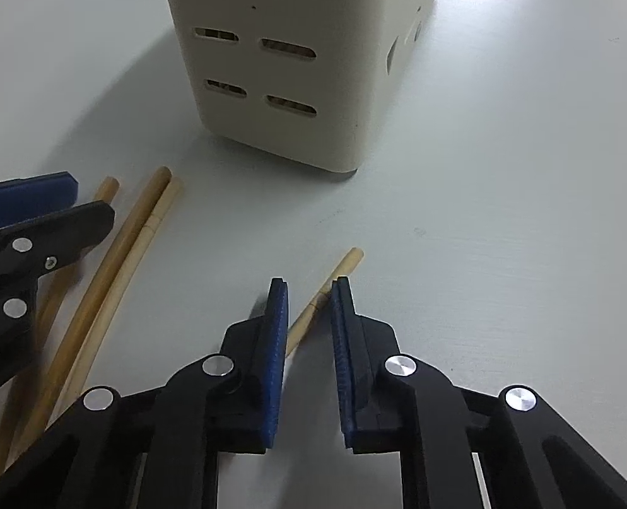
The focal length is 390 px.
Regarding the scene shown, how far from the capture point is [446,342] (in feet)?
0.407

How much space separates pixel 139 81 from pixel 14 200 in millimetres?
113

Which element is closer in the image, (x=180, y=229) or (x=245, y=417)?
(x=245, y=417)

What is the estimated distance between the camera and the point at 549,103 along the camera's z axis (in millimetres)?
175

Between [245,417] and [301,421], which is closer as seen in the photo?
[245,417]

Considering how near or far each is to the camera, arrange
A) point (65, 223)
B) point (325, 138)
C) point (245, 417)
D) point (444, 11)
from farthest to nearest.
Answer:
point (444, 11)
point (325, 138)
point (65, 223)
point (245, 417)

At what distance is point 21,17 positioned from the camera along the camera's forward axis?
0.820 ft

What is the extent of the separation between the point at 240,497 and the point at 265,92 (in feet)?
0.433

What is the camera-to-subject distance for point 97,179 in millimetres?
154

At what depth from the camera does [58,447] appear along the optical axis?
0.055 m

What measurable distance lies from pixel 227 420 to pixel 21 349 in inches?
2.20

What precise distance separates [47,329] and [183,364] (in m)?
0.060

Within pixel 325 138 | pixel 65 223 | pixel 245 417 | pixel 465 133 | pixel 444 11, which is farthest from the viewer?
pixel 444 11

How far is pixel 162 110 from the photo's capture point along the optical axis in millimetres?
174

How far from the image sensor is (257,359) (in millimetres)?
88

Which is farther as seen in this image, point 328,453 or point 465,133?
point 465,133

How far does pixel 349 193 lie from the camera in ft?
0.493

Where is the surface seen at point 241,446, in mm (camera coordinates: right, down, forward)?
(-15, 41, 73)

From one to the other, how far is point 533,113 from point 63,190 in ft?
0.735

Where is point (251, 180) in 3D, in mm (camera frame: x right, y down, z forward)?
(-25, -29, 153)

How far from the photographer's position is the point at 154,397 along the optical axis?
0.077 m

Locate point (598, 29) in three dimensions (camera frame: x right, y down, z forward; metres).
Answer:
(0.247, -0.181, 0.219)

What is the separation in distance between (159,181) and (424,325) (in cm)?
11.7
